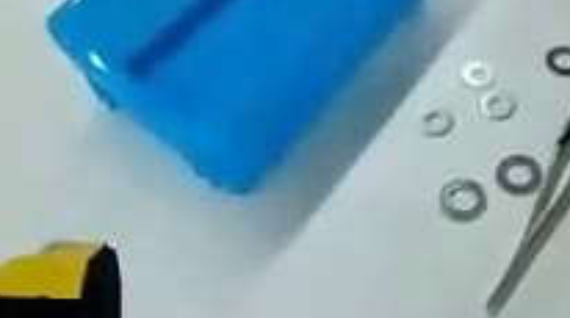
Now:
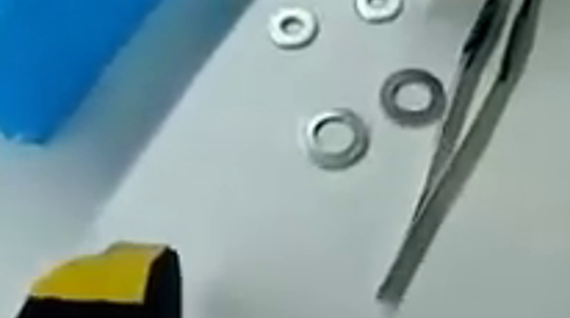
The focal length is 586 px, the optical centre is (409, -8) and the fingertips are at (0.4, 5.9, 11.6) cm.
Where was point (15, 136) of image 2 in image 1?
[221, 188]
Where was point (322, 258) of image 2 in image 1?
[449, 281]
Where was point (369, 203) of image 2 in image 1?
[483, 246]
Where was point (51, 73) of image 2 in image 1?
[252, 141]
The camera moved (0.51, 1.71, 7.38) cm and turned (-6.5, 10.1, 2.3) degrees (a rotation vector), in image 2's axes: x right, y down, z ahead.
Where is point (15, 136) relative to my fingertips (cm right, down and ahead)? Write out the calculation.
Match in image 1: (221, 188)
Lens distortion: too large to triangulate
Depth ≈ 14.0 cm
Right of the camera ≈ -11.6 cm
Down from the camera ≈ 4.3 cm
Offset = (right, down, depth) − fingertips = (-11.6, 4.3, 14.0) − (0.4, 5.9, 11.6) = (-12.0, -1.6, 2.4) cm
Between the fingers? no
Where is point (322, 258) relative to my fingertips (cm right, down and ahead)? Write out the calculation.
Match in image 1: (449, 281)
Lens distortion: too large to triangulate
Depth ≈ 13.7 cm
Right of the camera ≈ -2.2 cm
Down from the camera ≈ 6.8 cm
Offset = (right, down, depth) − fingertips = (-2.2, 6.8, 13.7) − (0.4, 5.9, 11.6) = (-2.6, 0.9, 2.1) cm
Between the fingers? no
